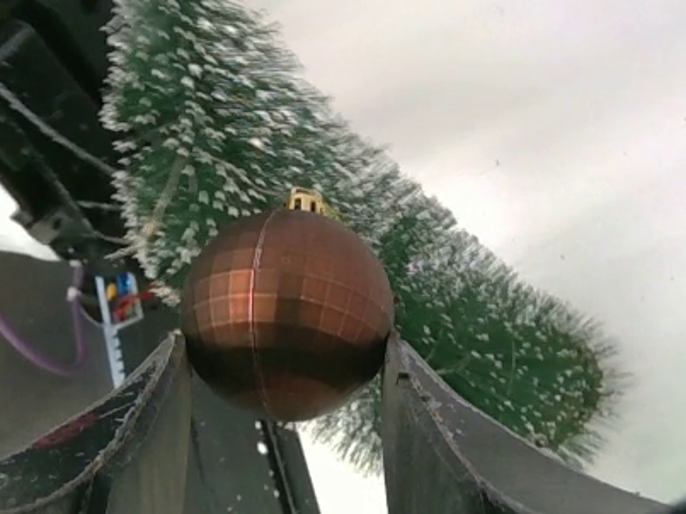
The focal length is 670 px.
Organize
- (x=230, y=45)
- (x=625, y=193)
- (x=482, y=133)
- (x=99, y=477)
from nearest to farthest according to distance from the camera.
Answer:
(x=99, y=477) < (x=230, y=45) < (x=625, y=193) < (x=482, y=133)

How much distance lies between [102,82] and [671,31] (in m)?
0.431

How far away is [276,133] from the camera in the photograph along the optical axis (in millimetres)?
184

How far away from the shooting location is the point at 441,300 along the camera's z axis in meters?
0.238

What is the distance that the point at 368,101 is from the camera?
0.568 m

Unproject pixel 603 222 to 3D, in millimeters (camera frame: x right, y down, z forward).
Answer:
(182, -24, 477)

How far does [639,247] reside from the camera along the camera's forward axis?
1.525ft

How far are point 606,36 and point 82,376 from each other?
52.5 centimetres

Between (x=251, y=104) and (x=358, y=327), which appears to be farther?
(x=251, y=104)

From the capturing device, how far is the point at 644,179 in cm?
47.4

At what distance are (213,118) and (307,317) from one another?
0.070 metres

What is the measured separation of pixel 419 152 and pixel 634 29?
179 mm

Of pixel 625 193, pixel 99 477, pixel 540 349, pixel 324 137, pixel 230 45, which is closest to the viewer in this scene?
pixel 99 477

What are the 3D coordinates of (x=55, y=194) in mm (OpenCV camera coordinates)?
(-113, -25, 257)

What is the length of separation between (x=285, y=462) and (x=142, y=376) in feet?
1.394

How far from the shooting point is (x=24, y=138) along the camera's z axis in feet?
0.723

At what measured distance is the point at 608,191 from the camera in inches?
18.95

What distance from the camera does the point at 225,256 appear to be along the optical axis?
13.5 cm

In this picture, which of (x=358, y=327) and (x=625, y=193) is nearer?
(x=358, y=327)

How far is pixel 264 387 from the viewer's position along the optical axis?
0.436ft

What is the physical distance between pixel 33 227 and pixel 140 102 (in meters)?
0.123

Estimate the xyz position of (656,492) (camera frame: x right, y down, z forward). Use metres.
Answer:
(0.197, 0.149, 0.426)

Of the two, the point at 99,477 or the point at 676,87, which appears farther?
the point at 676,87
